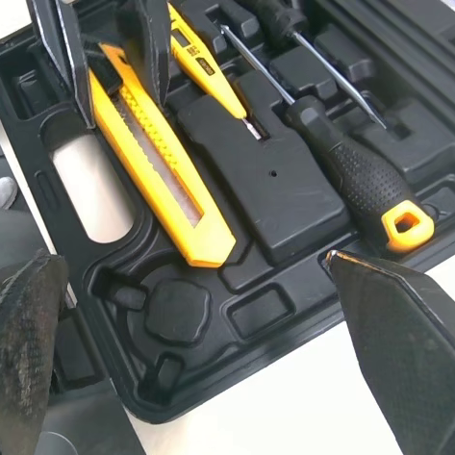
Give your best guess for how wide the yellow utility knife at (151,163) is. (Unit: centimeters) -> 2.8 cm
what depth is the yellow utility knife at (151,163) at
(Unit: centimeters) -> 17.6 cm
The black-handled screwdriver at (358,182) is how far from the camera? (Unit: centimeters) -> 16.2 cm
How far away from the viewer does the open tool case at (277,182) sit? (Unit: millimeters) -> 174 mm
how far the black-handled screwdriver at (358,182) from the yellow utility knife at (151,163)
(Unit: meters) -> 0.091 m
